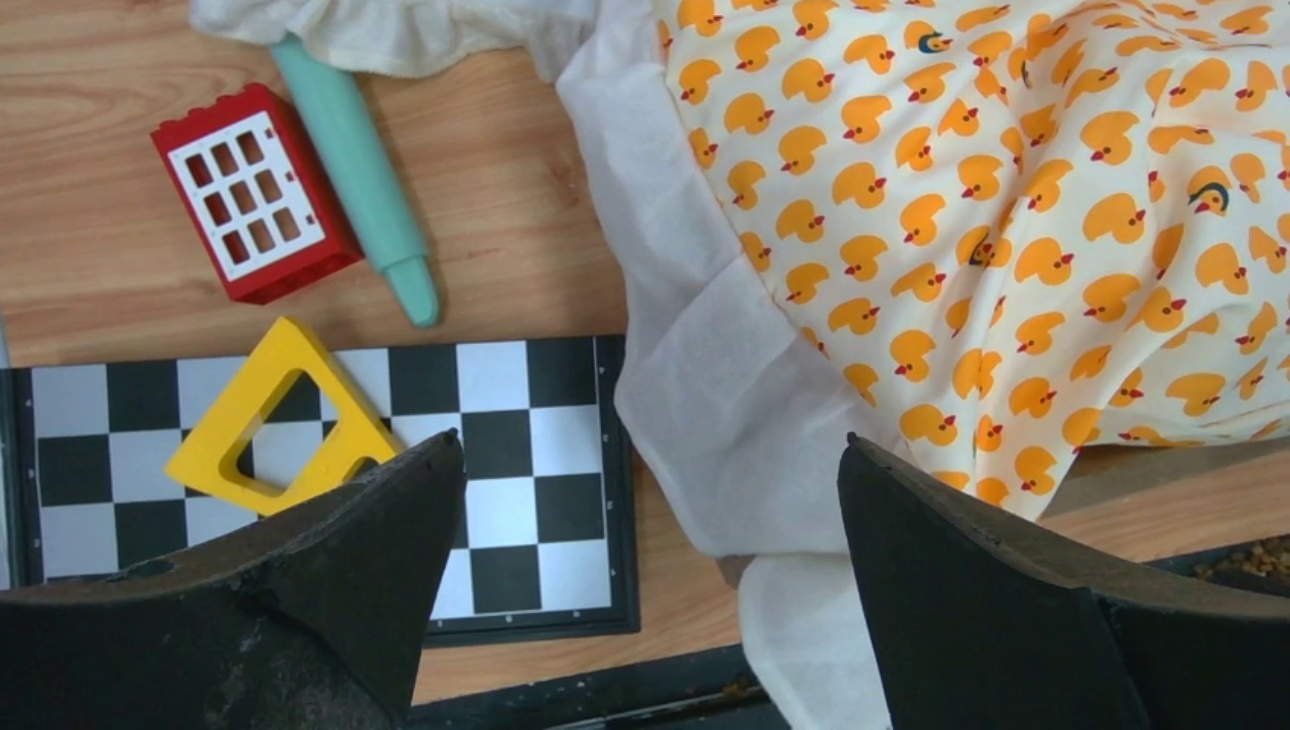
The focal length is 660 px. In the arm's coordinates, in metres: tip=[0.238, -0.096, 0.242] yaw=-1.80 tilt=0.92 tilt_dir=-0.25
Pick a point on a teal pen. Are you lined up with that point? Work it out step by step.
Teal pen: pixel (329, 102)
Where the gripper would land if lowered straight down: (640, 423)
Gap right in the picture ≈ -0.162 m
Gap up in the picture ≈ 0.159 m
Picture right, in the arm's axes = (cos(yaw), sin(yaw)) = (cos(-1.80), sin(-1.80)) = (-0.227, -0.974)
Picture up, in the arm's axes = (-sin(yaw), cos(yaw)) = (0.974, -0.227)
Move = gap right × picture right + gap up × picture up = -0.162 × (-0.227, -0.974) + 0.159 × (0.974, -0.227) = (0.192, 0.122) m
New position = tip + move = (0.238, -0.096) + (0.192, 0.122) = (0.430, 0.026) m
Length of the move = √(0.192² + 0.122²) = 0.227 m
Lined up (within 0.02 m)? 0.227 ≥ 0.02, so no
